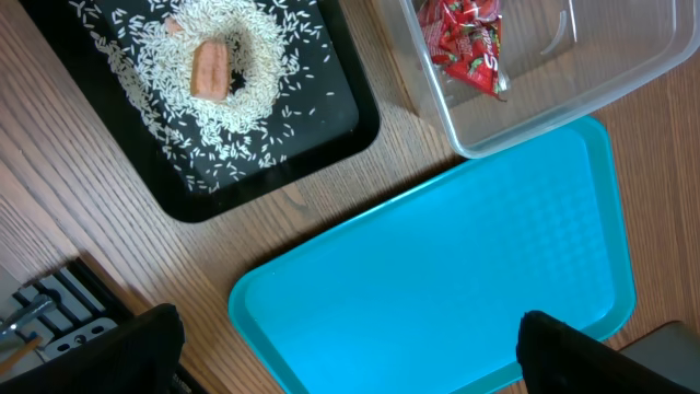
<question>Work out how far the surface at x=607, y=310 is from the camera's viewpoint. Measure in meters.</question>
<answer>about 0.443 meters</answer>
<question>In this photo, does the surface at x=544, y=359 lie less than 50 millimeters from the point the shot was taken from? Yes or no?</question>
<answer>no</answer>
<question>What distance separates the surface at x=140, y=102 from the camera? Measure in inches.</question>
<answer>about 11.0 inches</answer>
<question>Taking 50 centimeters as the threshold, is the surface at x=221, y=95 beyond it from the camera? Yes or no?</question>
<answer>no</answer>
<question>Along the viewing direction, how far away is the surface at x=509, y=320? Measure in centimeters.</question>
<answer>about 42.4 centimeters</answer>
